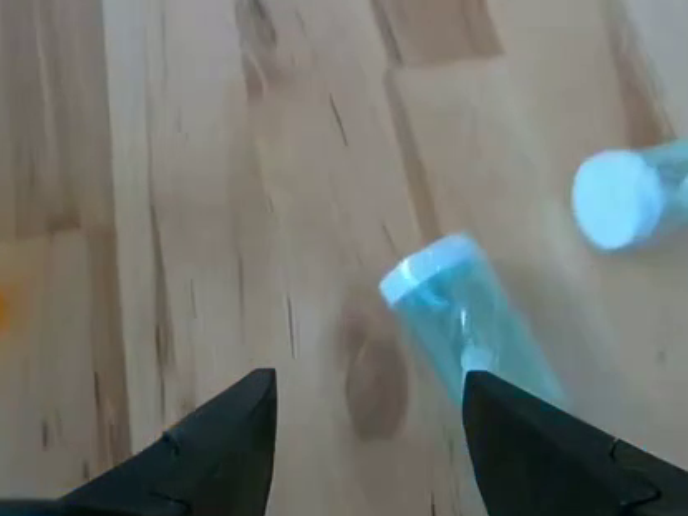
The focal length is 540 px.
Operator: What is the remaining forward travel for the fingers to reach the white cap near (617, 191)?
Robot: 0.052 meters.
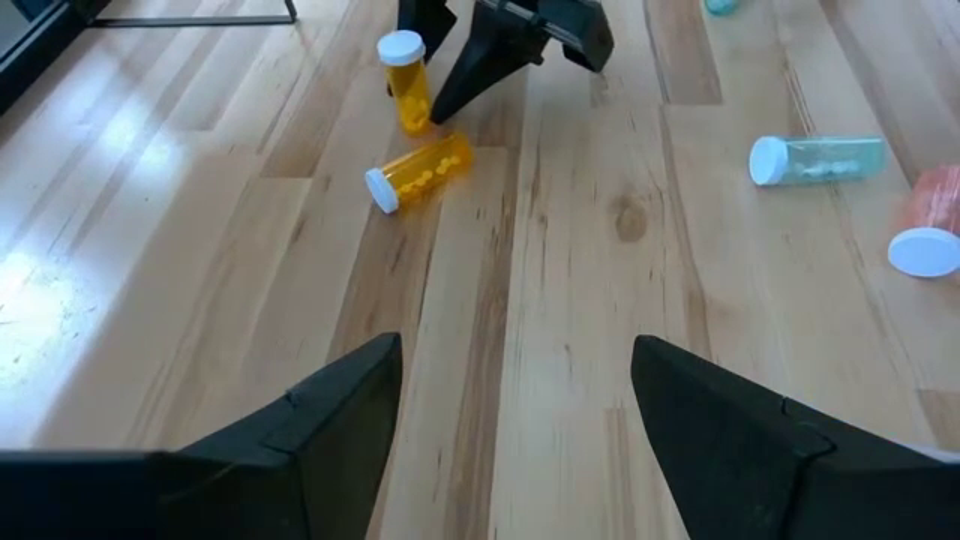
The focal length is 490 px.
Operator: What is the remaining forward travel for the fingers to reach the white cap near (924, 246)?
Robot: 0.126 meters.
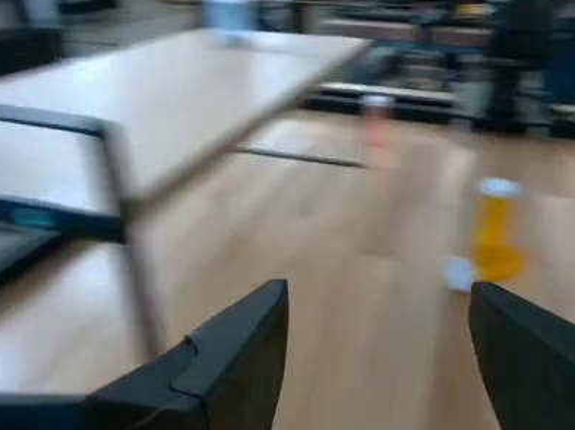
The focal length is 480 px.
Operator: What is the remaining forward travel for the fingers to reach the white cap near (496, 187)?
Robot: 0.286 meters.
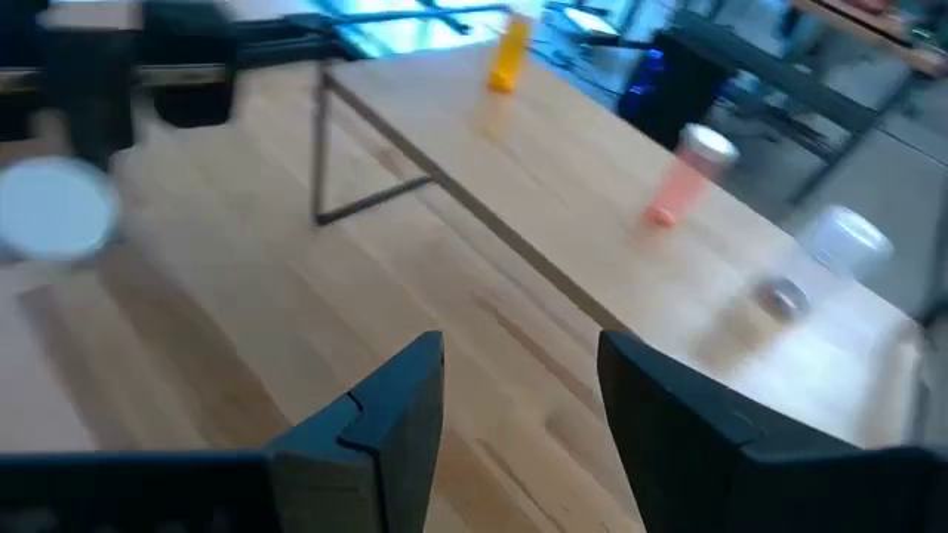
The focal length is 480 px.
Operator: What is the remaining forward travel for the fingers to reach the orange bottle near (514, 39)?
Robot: 0.292 meters.
